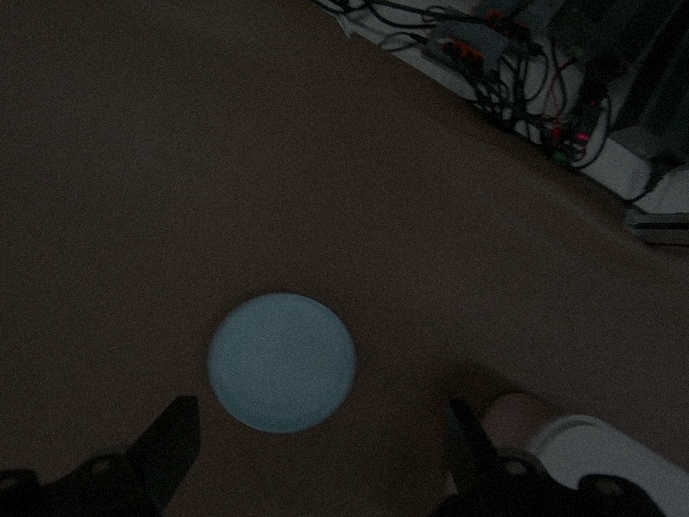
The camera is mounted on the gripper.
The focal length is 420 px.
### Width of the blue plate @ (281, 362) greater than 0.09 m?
yes

